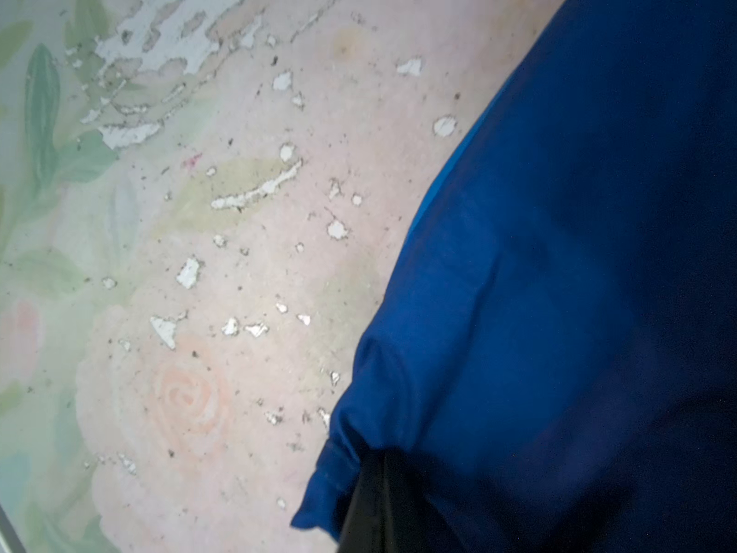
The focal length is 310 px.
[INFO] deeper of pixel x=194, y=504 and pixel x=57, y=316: pixel x=57, y=316
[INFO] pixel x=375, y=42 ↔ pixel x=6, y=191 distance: 18.8 cm
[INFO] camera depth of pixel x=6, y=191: 15.7 cm
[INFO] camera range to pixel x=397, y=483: 7.7 cm
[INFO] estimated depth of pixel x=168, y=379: 12.7 cm
